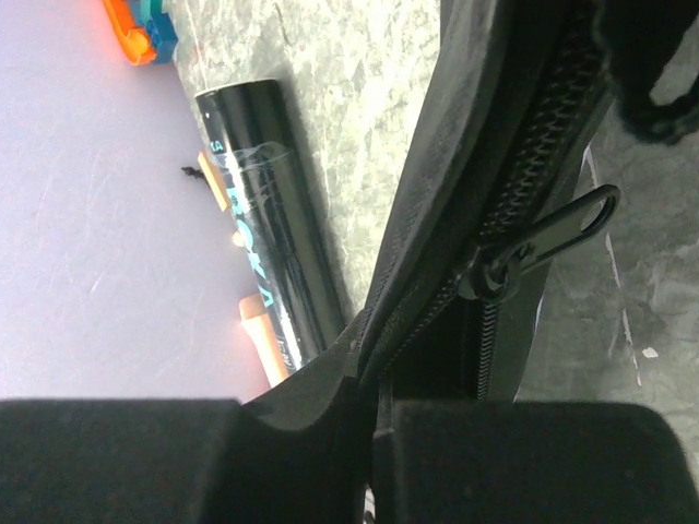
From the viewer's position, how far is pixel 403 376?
93mm

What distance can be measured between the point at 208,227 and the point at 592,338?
545 millimetres

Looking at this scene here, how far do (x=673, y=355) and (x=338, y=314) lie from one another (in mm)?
298

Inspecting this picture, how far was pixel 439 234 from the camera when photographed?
0.076 metres

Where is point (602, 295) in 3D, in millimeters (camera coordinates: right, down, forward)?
(126, 17, 224)

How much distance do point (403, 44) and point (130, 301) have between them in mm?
496

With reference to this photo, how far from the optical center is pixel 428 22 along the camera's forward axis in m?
0.252

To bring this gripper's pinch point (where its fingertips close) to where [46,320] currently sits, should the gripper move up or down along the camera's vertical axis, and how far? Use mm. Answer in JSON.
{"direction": "down", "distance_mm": 49}

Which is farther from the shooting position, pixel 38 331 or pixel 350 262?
pixel 38 331

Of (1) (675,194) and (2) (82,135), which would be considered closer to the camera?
(1) (675,194)

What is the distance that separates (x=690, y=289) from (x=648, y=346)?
0.126ft

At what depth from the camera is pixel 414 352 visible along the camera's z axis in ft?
0.326

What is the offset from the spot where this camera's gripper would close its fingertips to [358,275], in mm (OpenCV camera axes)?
(0, -6, 269)

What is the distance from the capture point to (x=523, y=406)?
0.032 meters

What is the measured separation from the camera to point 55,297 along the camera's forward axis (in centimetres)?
58.3

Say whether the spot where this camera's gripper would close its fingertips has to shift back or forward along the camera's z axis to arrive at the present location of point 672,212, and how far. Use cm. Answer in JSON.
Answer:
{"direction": "forward", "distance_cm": 3.3}

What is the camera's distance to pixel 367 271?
0.403m

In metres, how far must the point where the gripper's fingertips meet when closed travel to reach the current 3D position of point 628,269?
0.134

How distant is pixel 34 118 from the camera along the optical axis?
0.578 meters

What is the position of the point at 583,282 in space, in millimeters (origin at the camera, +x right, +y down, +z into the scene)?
(120, 10, 230)

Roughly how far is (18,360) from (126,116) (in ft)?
1.027

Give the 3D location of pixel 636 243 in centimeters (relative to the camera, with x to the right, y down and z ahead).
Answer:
(12.9, -0.8, 20.0)

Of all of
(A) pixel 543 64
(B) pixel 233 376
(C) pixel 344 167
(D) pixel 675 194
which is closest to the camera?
(A) pixel 543 64

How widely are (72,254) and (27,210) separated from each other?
0.066 meters

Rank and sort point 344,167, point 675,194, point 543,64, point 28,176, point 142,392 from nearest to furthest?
point 543,64
point 675,194
point 344,167
point 28,176
point 142,392

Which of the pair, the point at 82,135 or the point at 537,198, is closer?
the point at 537,198

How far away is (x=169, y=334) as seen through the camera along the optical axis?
64.4 cm
